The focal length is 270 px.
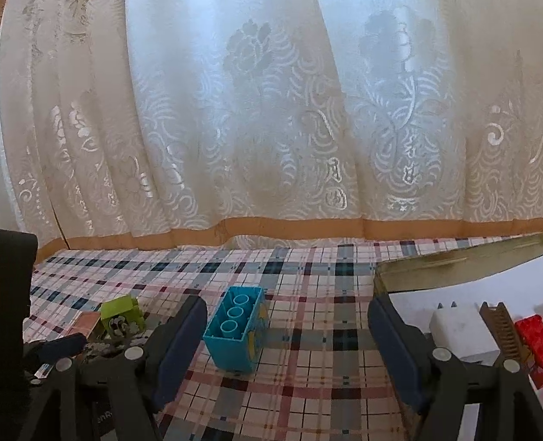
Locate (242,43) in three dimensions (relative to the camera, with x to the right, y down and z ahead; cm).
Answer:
(-3.8, -21.9, 27.6)

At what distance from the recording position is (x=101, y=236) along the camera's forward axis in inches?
16.91

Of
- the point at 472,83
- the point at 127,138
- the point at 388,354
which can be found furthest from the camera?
the point at 127,138

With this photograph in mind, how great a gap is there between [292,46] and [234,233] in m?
0.268

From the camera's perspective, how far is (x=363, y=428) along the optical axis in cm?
12.4

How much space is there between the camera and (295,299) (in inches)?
10.24

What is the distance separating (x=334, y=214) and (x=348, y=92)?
0.507 feet

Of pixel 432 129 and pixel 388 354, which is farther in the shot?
pixel 432 129

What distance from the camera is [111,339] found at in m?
0.216

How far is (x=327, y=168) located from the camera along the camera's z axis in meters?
0.309

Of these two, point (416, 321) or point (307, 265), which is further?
point (307, 265)

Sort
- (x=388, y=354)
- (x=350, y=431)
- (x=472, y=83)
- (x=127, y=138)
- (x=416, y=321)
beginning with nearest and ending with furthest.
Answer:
(x=388, y=354)
(x=350, y=431)
(x=416, y=321)
(x=472, y=83)
(x=127, y=138)

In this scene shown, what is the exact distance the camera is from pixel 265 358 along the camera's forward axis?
0.641ft

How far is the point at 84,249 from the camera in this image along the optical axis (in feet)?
1.487

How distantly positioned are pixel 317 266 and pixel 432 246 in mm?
160

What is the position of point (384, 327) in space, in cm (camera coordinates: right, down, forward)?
(4.2, 4.0, 8.7)

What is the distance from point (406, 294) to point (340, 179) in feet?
0.514

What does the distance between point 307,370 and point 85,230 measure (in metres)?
0.481

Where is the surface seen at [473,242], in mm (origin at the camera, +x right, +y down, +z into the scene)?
(278, 28, 288)

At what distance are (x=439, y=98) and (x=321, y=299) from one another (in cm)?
26.0

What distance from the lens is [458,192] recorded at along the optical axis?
0.930 feet

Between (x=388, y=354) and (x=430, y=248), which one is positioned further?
(x=430, y=248)

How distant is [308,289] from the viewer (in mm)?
273
